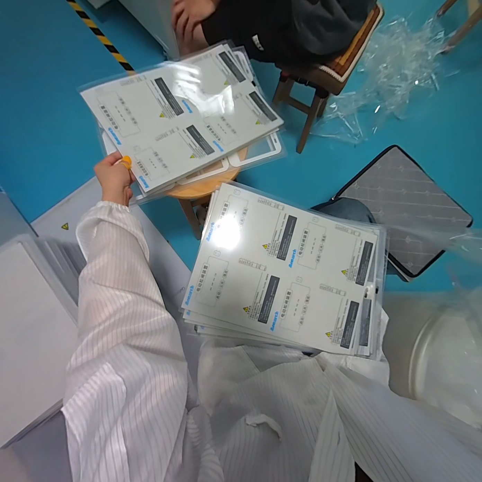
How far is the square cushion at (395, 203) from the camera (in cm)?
63.3
